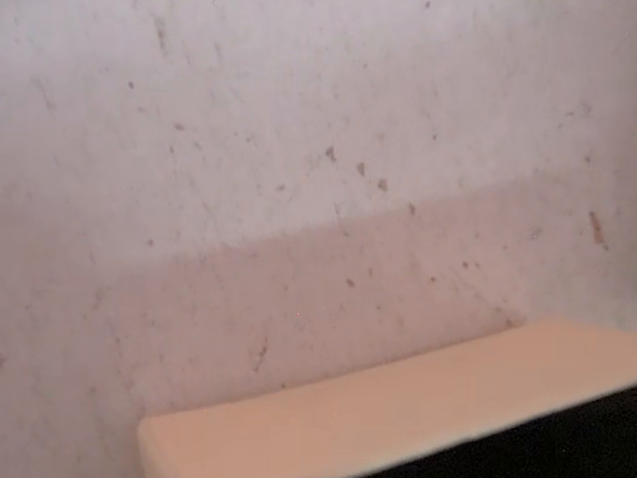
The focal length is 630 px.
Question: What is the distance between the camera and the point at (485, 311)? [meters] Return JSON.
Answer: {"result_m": 0.123}

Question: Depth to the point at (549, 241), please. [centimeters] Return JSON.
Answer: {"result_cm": 12.9}

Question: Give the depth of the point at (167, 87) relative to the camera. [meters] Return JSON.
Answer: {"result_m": 0.095}

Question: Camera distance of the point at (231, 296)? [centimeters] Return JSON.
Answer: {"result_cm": 10.0}

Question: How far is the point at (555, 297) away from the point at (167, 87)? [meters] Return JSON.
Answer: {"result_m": 0.085}

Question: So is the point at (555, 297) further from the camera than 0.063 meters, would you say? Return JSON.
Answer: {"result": true}

